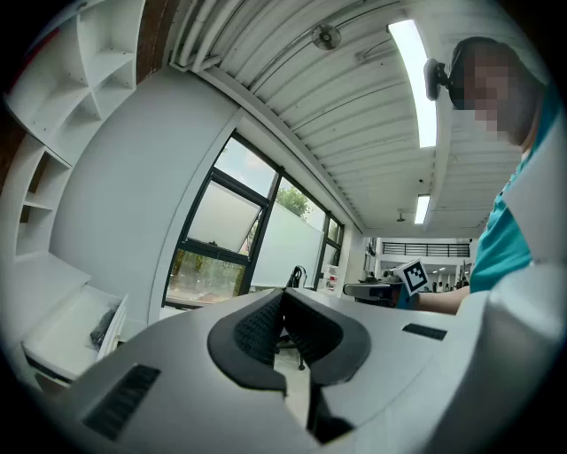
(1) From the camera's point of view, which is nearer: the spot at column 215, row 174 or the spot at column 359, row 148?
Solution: spot at column 215, row 174
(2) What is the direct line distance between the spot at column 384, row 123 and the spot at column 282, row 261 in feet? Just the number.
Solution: 7.9
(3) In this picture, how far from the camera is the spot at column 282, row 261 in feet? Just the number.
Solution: 7.1
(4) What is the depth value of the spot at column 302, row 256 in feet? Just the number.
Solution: 8.3
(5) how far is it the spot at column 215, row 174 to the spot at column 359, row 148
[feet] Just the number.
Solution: 6.4
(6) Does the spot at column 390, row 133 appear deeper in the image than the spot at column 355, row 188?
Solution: No.
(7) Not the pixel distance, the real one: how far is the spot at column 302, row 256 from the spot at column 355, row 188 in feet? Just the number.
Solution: 5.9
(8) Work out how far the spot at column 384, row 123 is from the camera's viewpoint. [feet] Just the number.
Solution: 3.7
